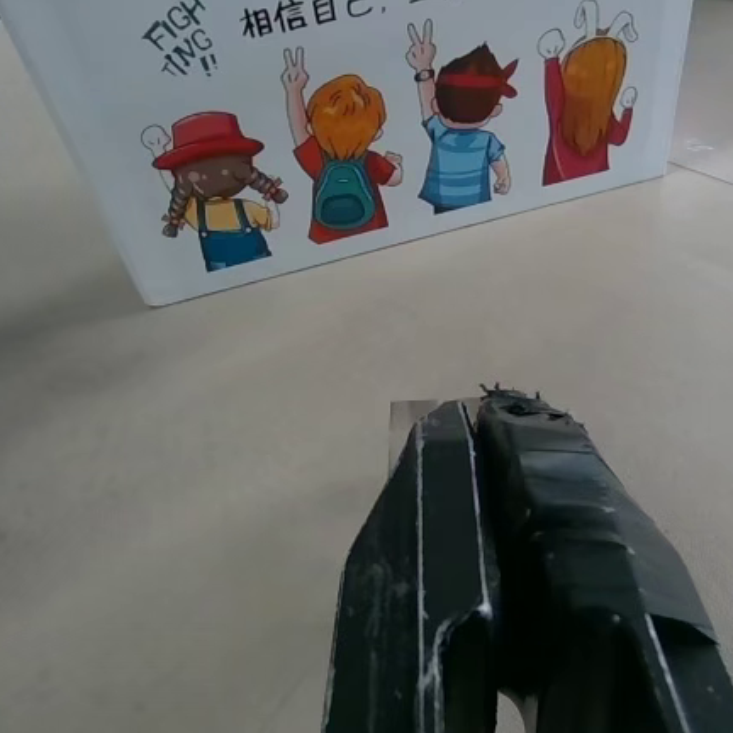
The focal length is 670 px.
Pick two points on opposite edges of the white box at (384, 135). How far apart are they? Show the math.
Actual span ≈ 17.7 cm
Edges: (65, 135), (671, 135)
Span in the image = 671 - 65 = 606 px
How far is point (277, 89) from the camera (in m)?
0.17
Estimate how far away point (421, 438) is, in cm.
8.0
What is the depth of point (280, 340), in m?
0.18
